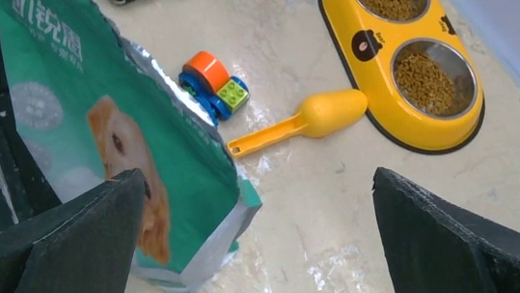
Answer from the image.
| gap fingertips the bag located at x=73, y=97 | 20 centimeters |
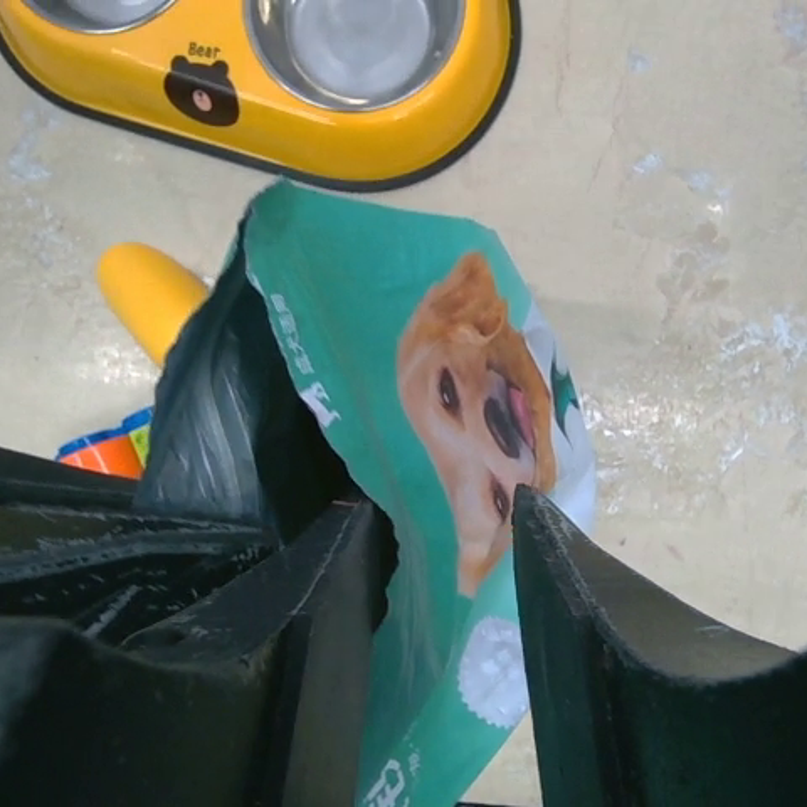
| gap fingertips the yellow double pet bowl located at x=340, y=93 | 42 centimeters |
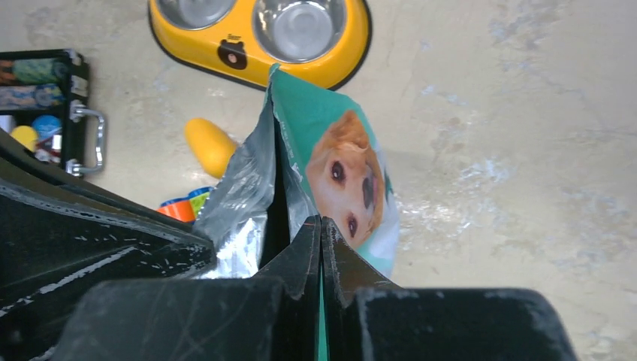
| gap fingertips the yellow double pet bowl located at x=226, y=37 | 44 centimeters |
